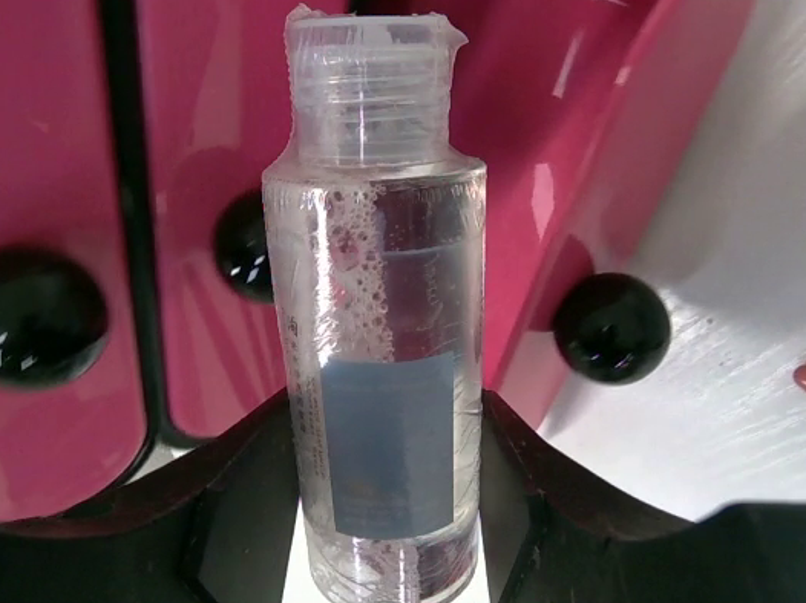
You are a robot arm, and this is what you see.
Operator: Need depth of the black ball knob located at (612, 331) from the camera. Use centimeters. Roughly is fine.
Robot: 16 centimeters.
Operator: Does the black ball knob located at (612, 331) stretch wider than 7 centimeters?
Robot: No.
